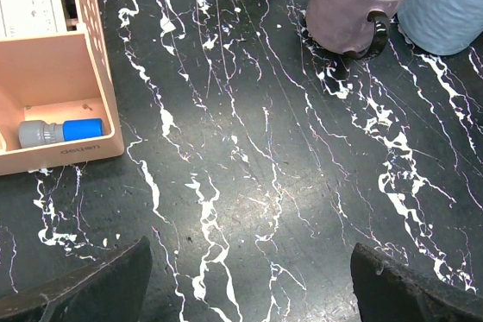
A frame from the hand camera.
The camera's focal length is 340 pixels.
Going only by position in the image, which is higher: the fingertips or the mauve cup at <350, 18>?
The mauve cup at <350, 18>
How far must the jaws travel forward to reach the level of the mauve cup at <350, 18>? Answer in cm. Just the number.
26.2
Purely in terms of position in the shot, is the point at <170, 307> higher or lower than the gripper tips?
Lower
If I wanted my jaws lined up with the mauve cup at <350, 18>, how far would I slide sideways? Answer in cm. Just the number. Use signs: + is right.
9.3
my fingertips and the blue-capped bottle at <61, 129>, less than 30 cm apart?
Yes
